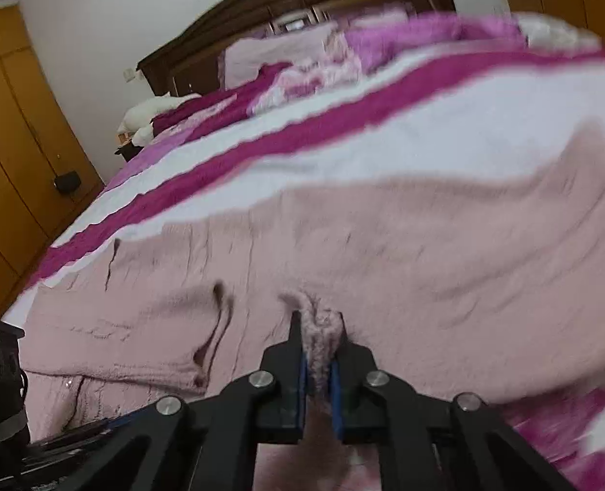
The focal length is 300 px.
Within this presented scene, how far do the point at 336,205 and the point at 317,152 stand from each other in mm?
121

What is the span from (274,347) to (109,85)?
93.21 inches

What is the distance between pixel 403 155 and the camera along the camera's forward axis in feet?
0.75

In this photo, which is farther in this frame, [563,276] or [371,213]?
[371,213]

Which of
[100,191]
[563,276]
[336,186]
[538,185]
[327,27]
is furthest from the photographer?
[100,191]

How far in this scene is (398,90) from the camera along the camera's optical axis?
350 mm

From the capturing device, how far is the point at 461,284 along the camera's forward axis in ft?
0.42

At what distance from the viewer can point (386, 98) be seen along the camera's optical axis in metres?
0.35

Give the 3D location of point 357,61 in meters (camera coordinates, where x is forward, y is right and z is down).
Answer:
(0.532, 0.113, -0.388)

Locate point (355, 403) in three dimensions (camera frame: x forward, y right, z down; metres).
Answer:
(0.073, 0.014, 0.044)

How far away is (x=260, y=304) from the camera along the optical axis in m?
0.17

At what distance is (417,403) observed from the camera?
0.216ft

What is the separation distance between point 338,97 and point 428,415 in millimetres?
508

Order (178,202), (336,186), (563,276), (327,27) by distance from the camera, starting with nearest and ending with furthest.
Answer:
(563,276), (336,186), (178,202), (327,27)

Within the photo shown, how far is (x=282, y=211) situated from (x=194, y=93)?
170.3 cm

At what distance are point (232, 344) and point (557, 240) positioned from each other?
0.18m

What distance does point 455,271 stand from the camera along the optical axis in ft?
0.45

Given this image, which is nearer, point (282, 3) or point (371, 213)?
point (371, 213)

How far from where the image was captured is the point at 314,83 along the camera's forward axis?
1.901ft

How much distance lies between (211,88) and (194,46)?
327 millimetres

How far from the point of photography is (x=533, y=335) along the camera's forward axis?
0.09 meters

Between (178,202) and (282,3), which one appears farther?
(282,3)

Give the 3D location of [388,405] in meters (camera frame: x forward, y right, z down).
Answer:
(0.066, 0.022, 0.041)
